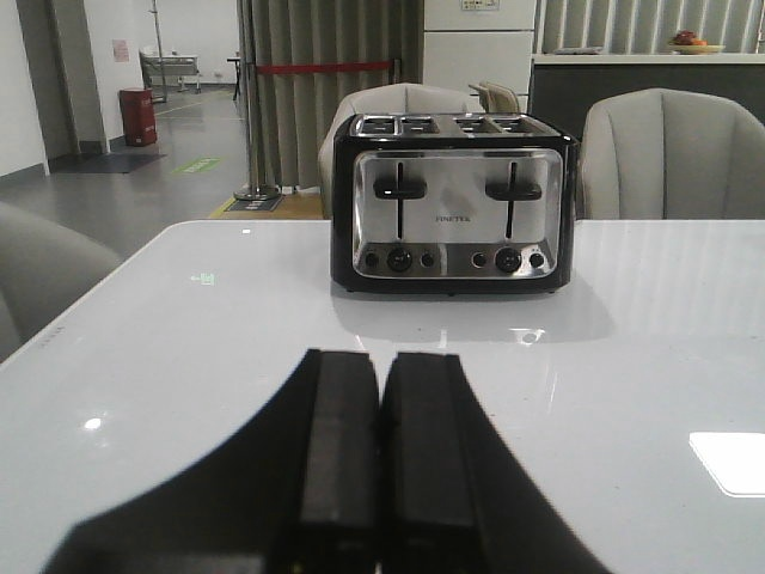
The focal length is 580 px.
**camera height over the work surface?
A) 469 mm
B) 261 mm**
B

